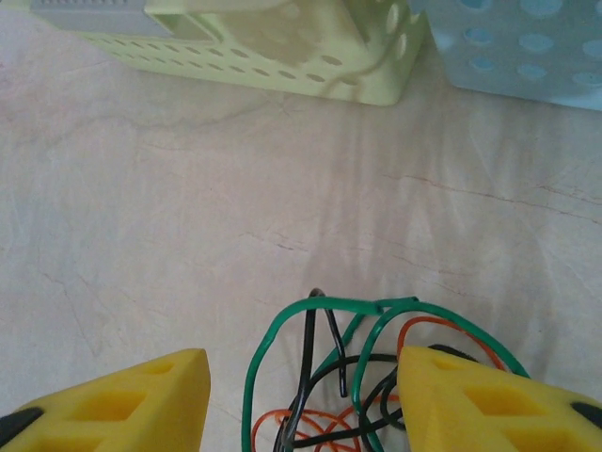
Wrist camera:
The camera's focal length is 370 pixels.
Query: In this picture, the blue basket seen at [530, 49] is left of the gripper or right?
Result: right
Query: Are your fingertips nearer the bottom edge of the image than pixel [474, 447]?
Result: no
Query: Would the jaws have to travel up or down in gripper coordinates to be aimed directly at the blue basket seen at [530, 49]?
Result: up
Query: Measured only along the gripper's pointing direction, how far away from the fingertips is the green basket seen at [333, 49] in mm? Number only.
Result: 63
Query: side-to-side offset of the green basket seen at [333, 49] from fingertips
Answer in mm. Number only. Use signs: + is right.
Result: 10
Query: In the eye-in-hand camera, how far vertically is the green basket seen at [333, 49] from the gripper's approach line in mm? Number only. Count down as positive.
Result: -71
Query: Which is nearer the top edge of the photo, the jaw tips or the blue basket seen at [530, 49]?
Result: the blue basket seen at [530, 49]
